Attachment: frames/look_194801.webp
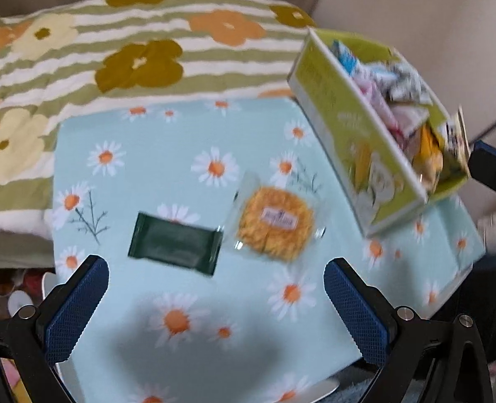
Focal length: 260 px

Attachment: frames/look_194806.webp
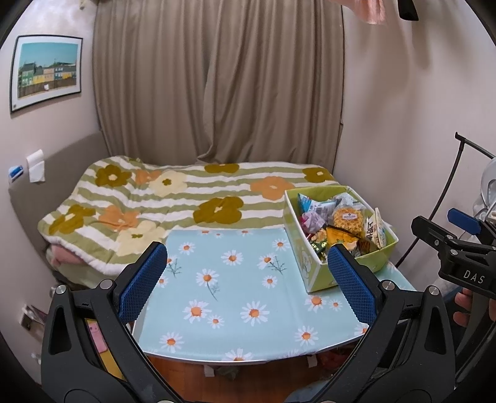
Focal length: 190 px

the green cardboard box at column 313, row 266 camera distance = 37.9 cm
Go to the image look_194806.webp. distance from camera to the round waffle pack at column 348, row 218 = 45.5 cm
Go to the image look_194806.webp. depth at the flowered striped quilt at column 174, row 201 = 109.1 cm
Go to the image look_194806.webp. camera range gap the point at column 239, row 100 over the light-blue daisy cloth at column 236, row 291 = 97.7 cm
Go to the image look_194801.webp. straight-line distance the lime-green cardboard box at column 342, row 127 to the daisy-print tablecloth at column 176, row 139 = 23.4 cm
